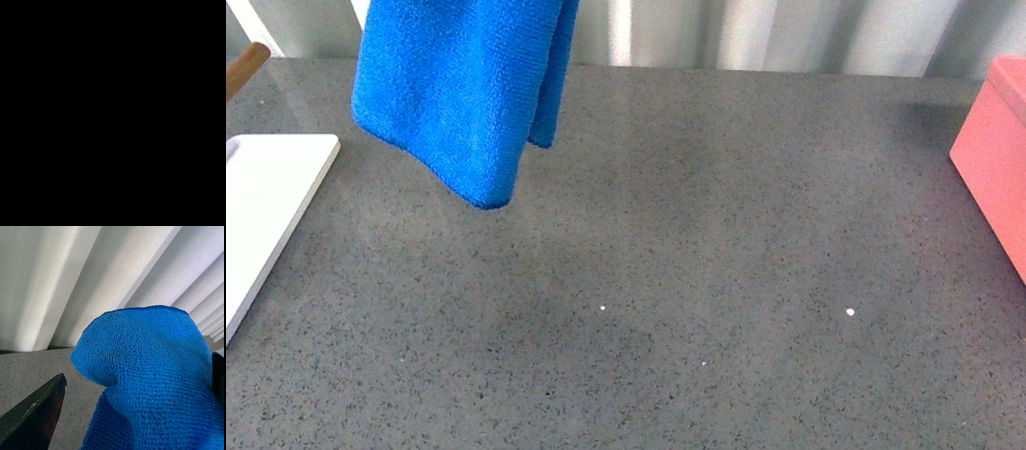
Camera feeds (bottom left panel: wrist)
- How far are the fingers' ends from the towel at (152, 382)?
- It's 0.009 m.
